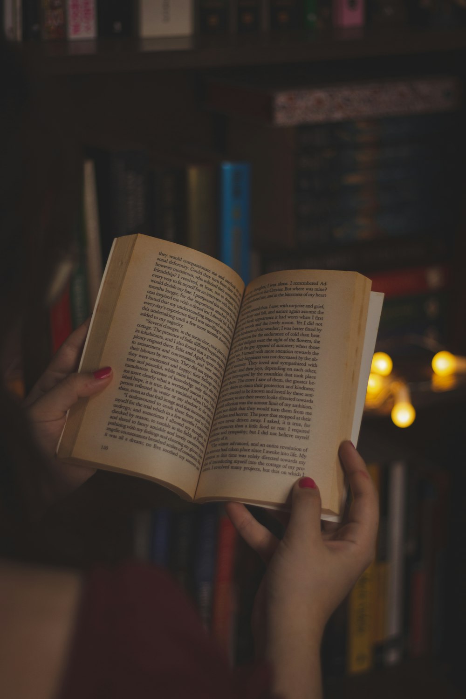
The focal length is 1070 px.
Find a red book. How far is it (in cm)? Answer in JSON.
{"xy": [224, 588], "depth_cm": 112.7}
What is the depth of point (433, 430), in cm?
137.0
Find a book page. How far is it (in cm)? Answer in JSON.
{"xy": [159, 363], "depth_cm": 79.7}
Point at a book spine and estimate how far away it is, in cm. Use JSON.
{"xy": [394, 563], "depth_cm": 119.5}
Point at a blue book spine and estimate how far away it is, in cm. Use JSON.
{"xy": [236, 216], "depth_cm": 102.0}
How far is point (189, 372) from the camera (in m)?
0.80
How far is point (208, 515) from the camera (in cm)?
111.1
